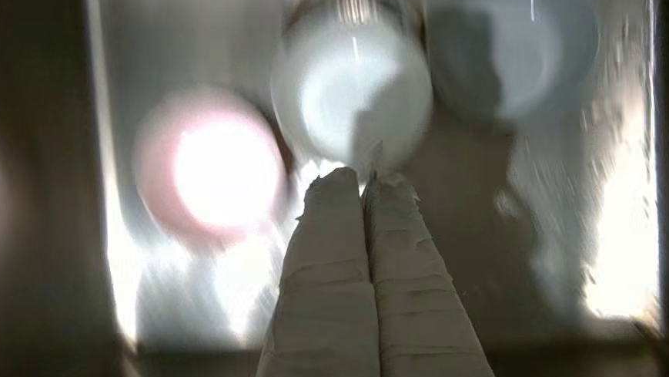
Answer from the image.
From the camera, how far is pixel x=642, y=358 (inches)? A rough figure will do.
15 inches

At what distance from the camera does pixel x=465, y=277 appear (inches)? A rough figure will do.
17 inches

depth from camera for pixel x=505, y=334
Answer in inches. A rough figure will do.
17 inches

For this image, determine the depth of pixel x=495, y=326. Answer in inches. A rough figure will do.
17 inches

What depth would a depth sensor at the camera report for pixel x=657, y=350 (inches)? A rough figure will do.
15 inches

